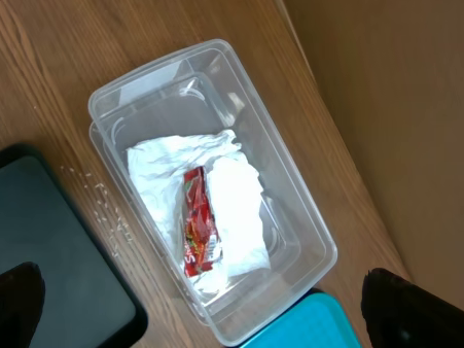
**Question:** Quick check: width of the red wrapper? I need it in cm. Return JSON.
**Answer:** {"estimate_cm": 3.8}

